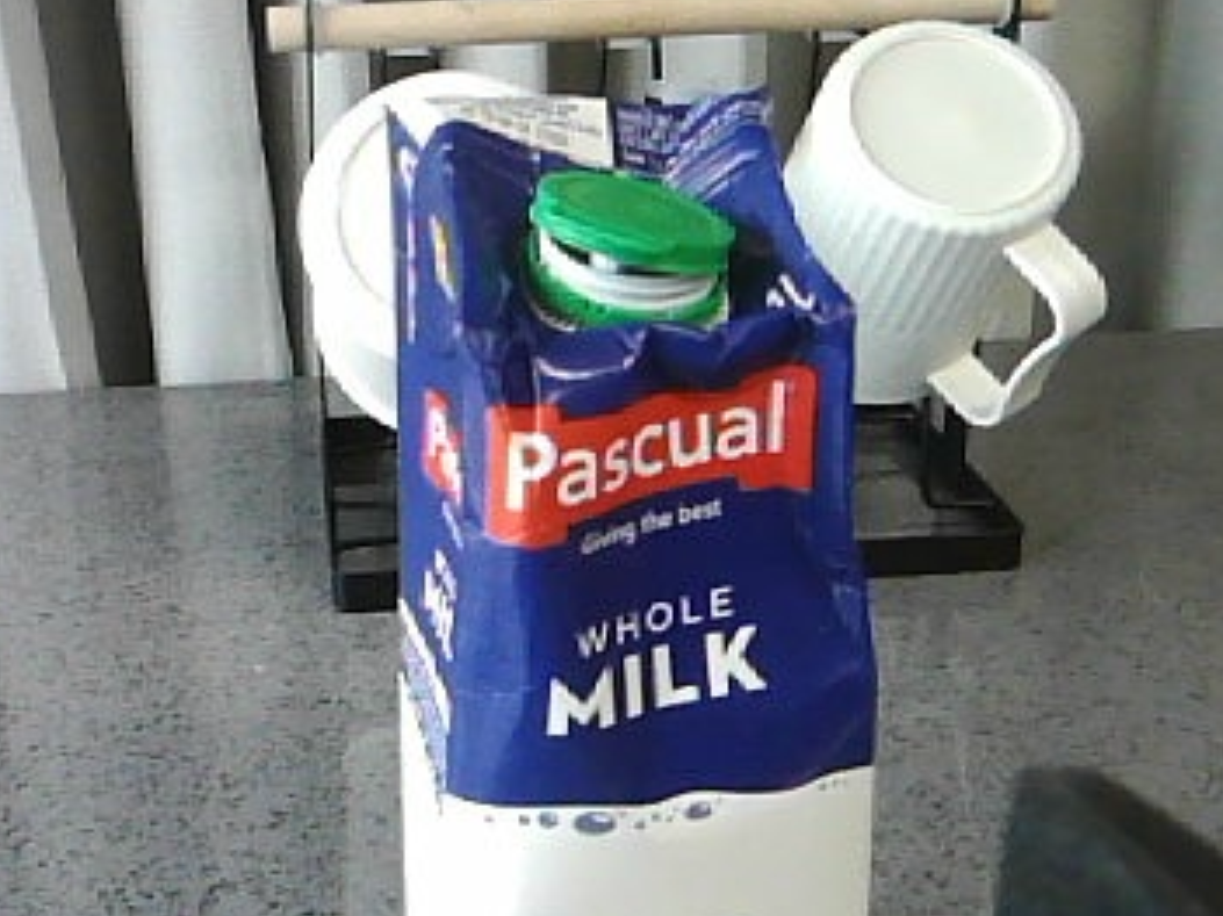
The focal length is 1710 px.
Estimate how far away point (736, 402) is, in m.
0.247
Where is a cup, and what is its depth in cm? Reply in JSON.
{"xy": [935, 158], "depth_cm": 48.1}
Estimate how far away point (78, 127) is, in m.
0.695
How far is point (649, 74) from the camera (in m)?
0.591
